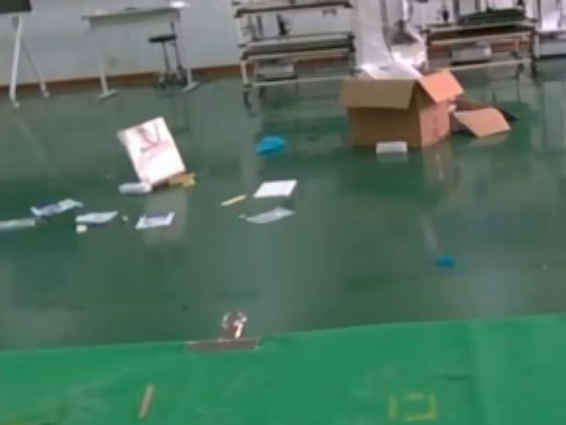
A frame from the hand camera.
the point at (188, 319) z distance from camera ... 2.74m
the point at (402, 65) depth (from camera) ... 4.98m
estimated depth of the point at (241, 169) ... 4.47m
the point at (485, 22) depth from viewpoint ... 6.44m
the point at (520, 72) / the point at (402, 65) distance ... 2.02m
